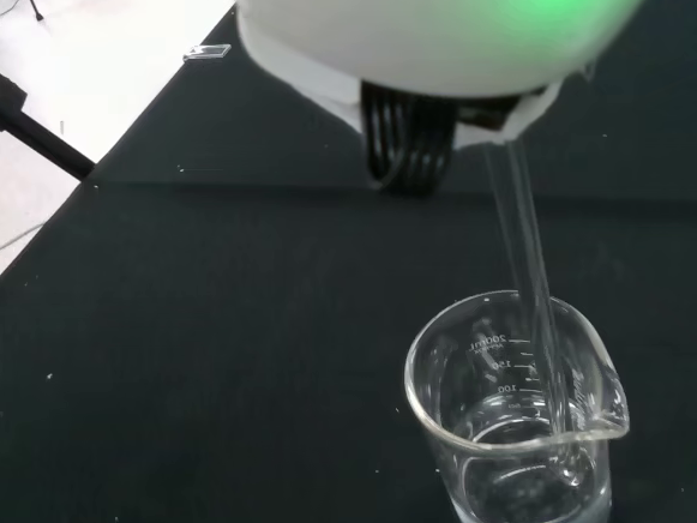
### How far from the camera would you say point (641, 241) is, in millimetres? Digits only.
398

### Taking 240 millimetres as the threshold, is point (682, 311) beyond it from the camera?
yes

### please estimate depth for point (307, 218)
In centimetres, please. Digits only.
48.6

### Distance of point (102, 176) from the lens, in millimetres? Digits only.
589

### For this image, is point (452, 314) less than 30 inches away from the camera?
yes

